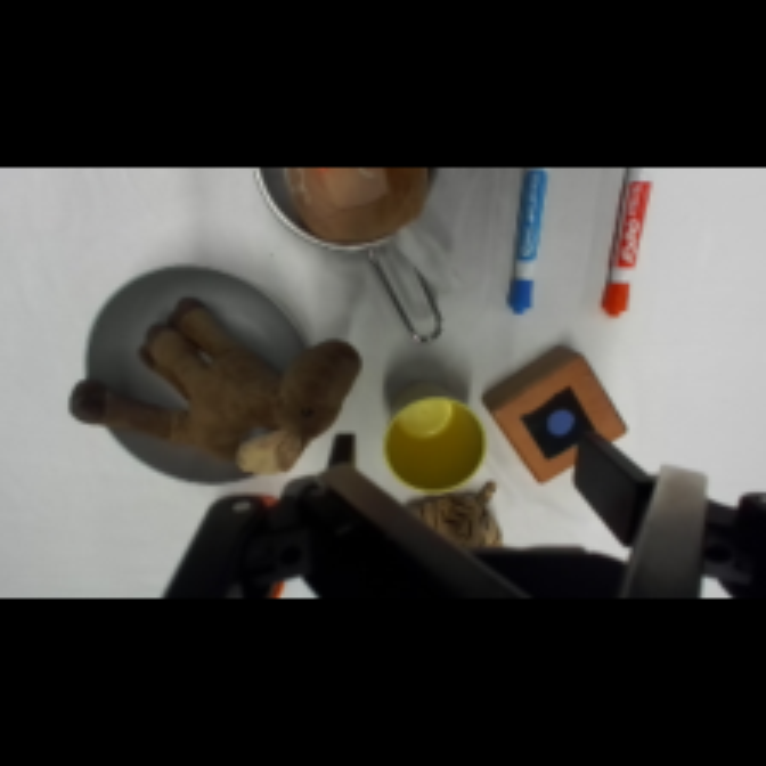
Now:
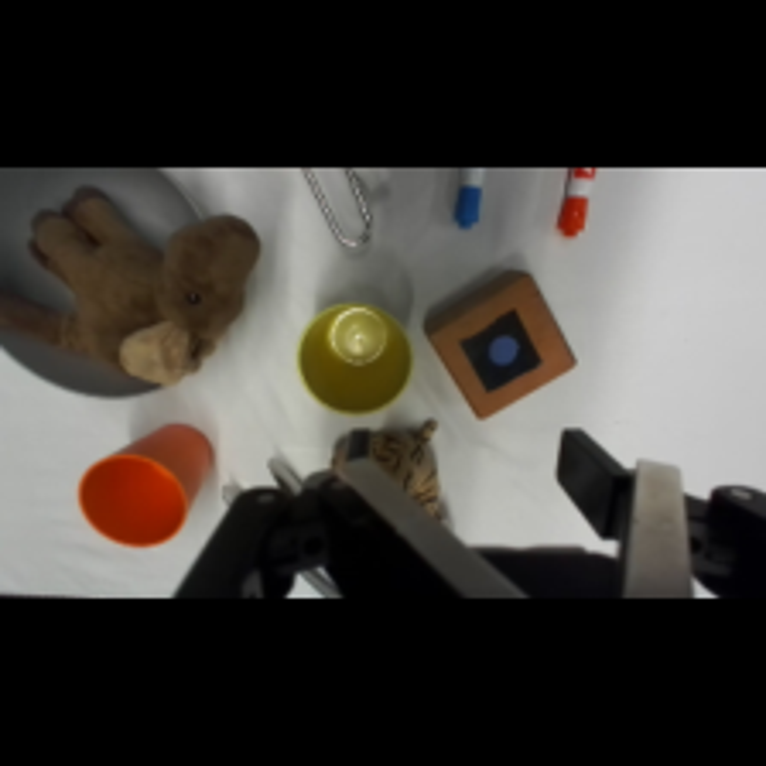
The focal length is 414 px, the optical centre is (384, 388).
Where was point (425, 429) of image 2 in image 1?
[486, 490]
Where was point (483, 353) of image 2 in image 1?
[542, 426]
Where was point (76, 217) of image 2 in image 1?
[182, 327]
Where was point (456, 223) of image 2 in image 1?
[510, 309]
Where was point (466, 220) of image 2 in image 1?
[520, 307]
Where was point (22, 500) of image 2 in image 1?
[116, 568]
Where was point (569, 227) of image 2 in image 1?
[613, 308]
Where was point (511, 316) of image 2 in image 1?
[566, 392]
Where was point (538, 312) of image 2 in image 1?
[591, 388]
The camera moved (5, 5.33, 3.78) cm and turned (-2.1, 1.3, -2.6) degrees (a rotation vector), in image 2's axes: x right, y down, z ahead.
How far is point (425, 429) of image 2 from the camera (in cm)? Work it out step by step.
In image 1: (486, 490)
Lens distortion: small
Without the rotation = (486, 490) rotated by (2.1, -1.3, 2.6) degrees = (471, 478)
Parallax in y = 478 - 429 = 49 px
Pixels from centre = 478 - 388 = 90 px
Depth = (focal length * move down - pixels from centre * move ahead) / parallax = (414 * 5.33 - 90 * 3.78) / 49 = (2206.62 - 340.2) / 49 = 1866.42 / 49 = 38.1 cm
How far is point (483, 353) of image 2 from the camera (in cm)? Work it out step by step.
In image 1: (542, 426)
Lens distortion: small
Without the rotation = (542, 426) rotated by (2.1, -1.3, 2.6) degrees = (529, 417)
Parallax in y = 417 - 353 = 64 px
Pixels from centre = 417 - 388 = 29 px
Depth = (focal length * move down - pixels from centre * move ahead) / parallax = (414 * 5.33 - 29 * 3.78) / 64 = (2206.62 - 109.62) / 64 = 2097 / 64 = 32.8 cm
